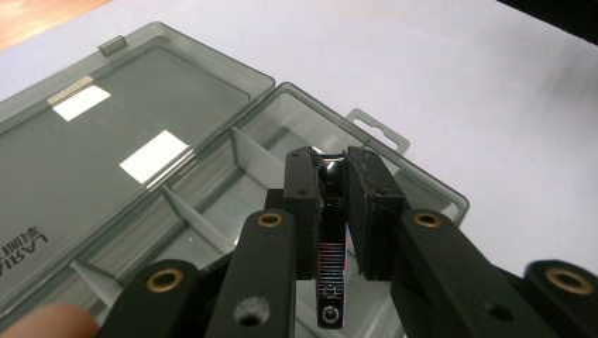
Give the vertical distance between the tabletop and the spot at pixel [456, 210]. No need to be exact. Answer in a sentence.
Its height is 4 centimetres.

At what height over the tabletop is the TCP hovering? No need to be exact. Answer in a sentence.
I'd estimate 9 centimetres.

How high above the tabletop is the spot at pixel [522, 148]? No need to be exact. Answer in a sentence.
Its height is 0 centimetres.

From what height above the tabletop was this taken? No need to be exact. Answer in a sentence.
It's 19 centimetres up.

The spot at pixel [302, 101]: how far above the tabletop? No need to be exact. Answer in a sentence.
It's 4 centimetres up.

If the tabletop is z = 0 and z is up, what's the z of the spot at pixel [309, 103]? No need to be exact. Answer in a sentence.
Its height is 4 centimetres.

